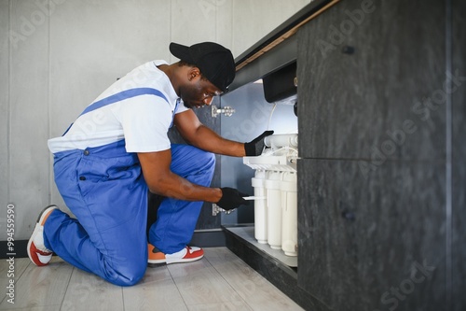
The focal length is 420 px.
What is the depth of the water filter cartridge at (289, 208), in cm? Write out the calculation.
Opposite edges: (289, 172), (289, 255)
True size ≈ 29.4 cm
Size in the image = 255 − 172 = 83 px
Depth = focal length × true size / size in the image = 420 × 29.4 / 83 = 148.8 cm
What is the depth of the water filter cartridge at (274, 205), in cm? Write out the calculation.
Opposite edges: (273, 171), (273, 248)
True size ≈ 29.7 cm
Size in the image = 248 − 171 = 77 px
Depth = focal length × true size / size in the image = 420 × 29.7 / 77 = 162.0 cm
